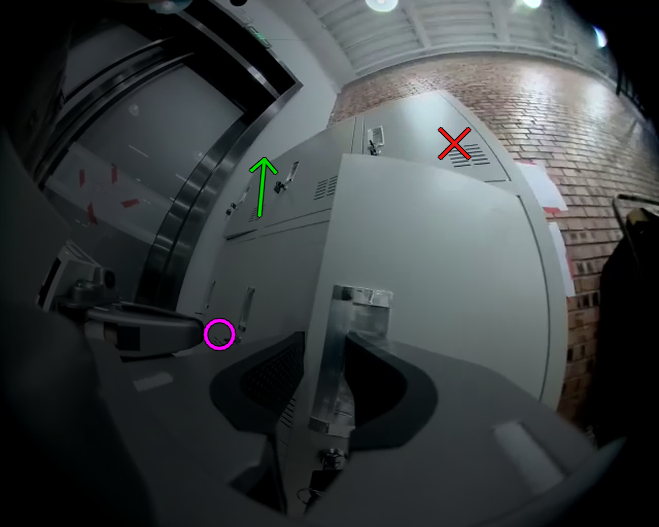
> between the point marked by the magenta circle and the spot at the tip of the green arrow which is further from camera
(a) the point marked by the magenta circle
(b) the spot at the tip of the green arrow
(b)
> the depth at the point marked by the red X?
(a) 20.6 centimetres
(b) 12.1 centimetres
(a)
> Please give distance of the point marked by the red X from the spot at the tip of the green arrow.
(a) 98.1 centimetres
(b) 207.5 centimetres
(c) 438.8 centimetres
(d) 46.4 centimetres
(a)
